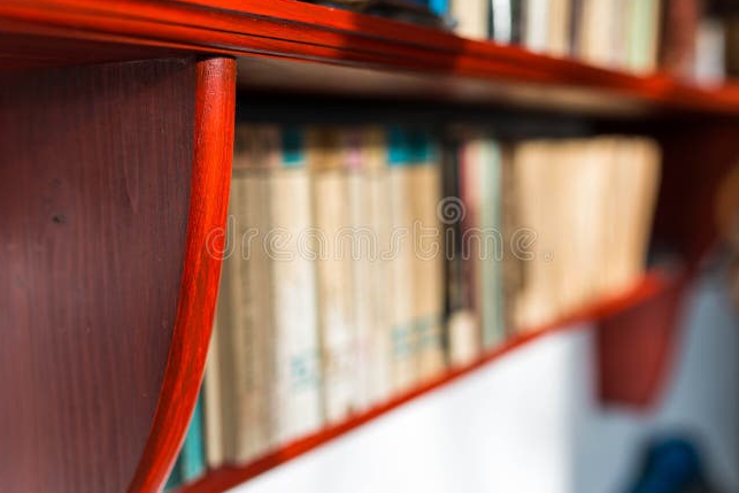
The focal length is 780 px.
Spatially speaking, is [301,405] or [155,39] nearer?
[155,39]

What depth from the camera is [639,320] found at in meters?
1.41

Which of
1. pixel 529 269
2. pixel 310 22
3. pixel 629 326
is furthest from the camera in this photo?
pixel 629 326

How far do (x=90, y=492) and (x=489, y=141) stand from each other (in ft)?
1.77

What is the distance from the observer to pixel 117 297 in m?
0.45

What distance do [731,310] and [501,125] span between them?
1.39 meters

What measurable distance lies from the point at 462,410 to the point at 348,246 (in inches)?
24.5

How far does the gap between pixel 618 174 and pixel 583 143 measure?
0.40 feet

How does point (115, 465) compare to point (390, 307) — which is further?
point (390, 307)

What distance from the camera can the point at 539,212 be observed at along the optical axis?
3.08 feet

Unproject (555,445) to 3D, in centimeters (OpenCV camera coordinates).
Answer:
(35, 37, 147)

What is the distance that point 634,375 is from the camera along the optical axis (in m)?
1.45

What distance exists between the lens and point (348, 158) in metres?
0.66

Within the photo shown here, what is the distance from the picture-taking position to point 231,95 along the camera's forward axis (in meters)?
0.42

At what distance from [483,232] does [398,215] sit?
15 cm

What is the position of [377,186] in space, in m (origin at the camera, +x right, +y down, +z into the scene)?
(0.01, -0.05, 0.69)

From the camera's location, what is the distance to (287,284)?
616 mm

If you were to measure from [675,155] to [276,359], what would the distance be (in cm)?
98

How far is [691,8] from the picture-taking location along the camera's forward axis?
117 cm

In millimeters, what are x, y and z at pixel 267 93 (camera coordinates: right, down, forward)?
(-92, -137, 700)

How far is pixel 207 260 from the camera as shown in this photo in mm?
423

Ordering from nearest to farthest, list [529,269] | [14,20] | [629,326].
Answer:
[14,20] → [529,269] → [629,326]
